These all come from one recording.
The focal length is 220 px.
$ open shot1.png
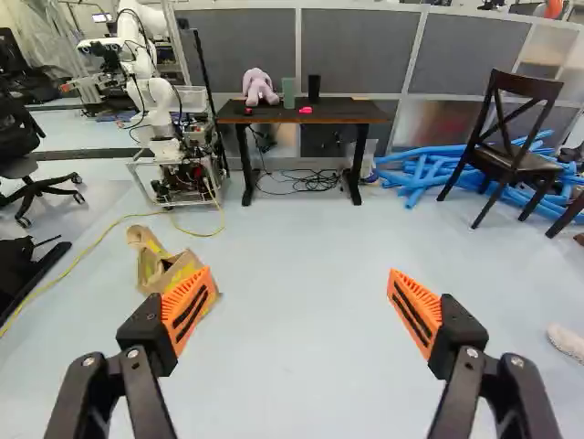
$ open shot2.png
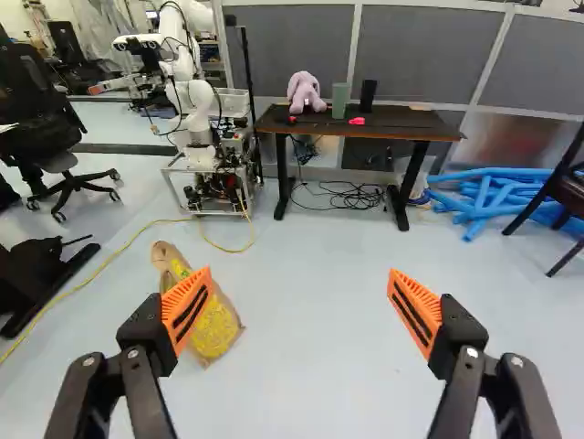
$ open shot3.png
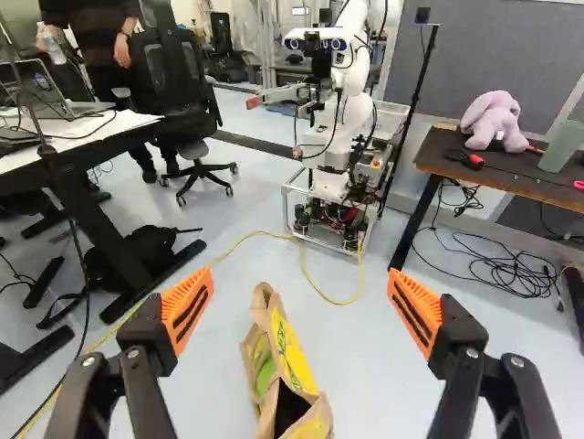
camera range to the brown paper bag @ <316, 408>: 52cm.
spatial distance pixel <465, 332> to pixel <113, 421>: 116cm.
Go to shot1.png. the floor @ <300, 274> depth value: 122cm.
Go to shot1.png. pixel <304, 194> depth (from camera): 183cm.
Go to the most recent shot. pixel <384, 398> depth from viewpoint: 80cm.
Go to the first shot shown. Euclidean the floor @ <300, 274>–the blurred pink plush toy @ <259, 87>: 124cm.
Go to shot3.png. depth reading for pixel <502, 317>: 101cm.
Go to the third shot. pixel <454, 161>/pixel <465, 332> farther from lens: Pixel <454, 161>.
